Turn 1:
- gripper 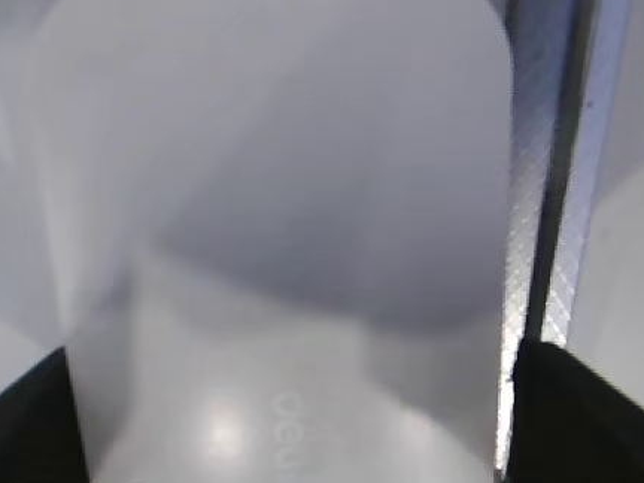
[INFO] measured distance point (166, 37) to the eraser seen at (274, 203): 0.026 meters
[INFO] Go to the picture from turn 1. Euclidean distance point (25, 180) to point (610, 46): 0.112 meters
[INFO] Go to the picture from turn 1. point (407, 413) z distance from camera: 0.113 meters
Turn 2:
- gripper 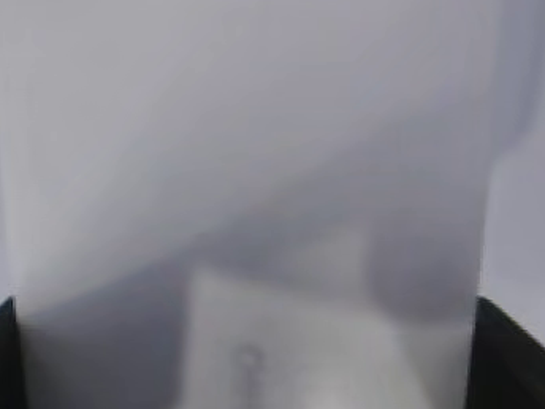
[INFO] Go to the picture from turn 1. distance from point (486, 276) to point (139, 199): 0.050 meters
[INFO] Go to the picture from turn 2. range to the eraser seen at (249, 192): 0.096 meters
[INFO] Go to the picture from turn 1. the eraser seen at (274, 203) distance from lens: 0.100 meters
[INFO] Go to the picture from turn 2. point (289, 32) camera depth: 0.090 meters
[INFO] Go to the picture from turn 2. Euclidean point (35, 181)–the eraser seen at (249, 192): 0.026 meters
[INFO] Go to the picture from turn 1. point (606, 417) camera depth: 0.092 meters
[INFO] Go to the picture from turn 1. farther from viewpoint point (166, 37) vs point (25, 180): point (25, 180)
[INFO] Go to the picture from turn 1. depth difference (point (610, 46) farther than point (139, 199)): 0.035 meters
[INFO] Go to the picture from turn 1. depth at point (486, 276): 0.106 meters
